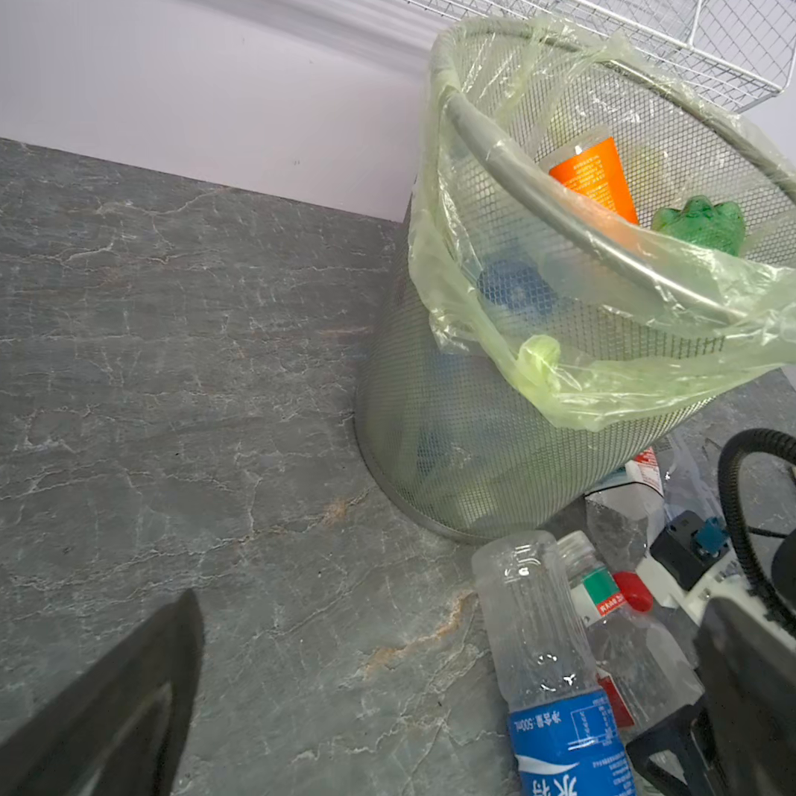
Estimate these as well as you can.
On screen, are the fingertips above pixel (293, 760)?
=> Yes.
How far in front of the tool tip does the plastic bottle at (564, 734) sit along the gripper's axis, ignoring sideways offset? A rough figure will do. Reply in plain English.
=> Close to 111 mm.
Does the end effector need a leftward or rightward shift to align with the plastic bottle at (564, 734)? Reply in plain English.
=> I'd say right.
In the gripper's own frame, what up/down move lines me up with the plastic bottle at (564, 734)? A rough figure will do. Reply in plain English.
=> It's 243 mm down in the gripper's frame.
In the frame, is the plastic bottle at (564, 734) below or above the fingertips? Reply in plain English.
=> The plastic bottle at (564, 734) appears below the fingertips in the frame.
